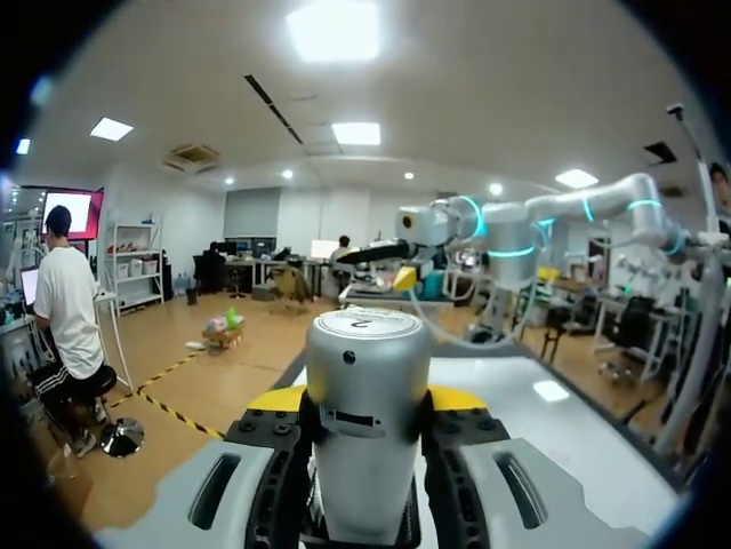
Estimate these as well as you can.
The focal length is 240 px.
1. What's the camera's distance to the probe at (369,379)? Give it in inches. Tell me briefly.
Relative to the camera, the probe at (369,379) sits at a depth of 2.9 in.
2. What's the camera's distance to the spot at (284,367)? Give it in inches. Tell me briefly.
Relative to the camera, the spot at (284,367) sits at a depth of 77.7 in.
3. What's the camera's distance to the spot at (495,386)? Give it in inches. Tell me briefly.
Relative to the camera, the spot at (495,386) sits at a depth of 17.1 in.
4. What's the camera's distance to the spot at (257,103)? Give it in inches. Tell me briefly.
Relative to the camera, the spot at (257,103) sits at a depth of 73.2 in.
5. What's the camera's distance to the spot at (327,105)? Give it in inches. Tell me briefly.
Relative to the camera, the spot at (327,105) sits at a depth of 82.7 in.
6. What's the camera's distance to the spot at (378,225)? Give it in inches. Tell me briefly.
Relative to the camera, the spot at (378,225) sits at a depth of 189.0 in.
